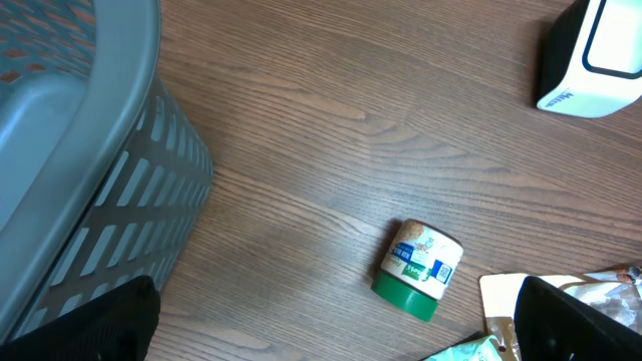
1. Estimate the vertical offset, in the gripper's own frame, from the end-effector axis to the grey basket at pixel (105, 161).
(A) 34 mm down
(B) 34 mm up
(B) 34 mm up
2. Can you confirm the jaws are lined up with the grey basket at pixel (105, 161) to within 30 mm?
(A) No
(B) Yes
(A) No
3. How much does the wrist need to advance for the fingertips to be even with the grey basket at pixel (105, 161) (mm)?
22 mm
